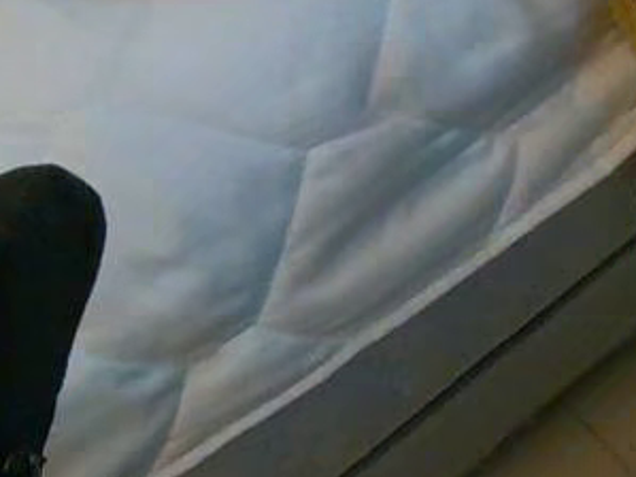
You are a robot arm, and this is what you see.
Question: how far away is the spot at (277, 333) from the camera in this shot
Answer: 41 centimeters

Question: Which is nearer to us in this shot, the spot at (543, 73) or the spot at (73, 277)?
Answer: The spot at (73, 277)

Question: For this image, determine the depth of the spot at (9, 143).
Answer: 38 centimeters

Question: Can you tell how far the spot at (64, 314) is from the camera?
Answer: 9 centimeters

